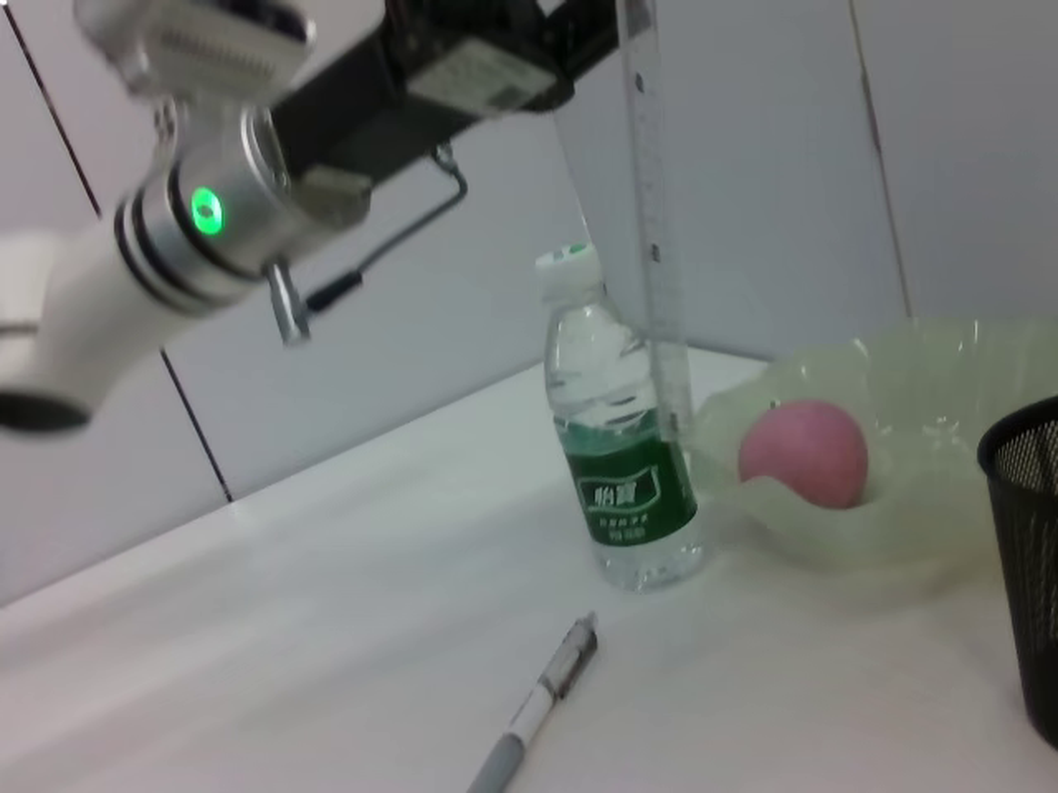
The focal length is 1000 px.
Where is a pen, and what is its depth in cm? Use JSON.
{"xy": [579, 648], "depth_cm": 48.1}
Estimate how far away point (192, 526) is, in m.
0.840
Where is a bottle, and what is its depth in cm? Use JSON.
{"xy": [630, 474], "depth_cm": 49.9}
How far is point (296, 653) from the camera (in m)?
0.580
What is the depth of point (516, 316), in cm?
97.1
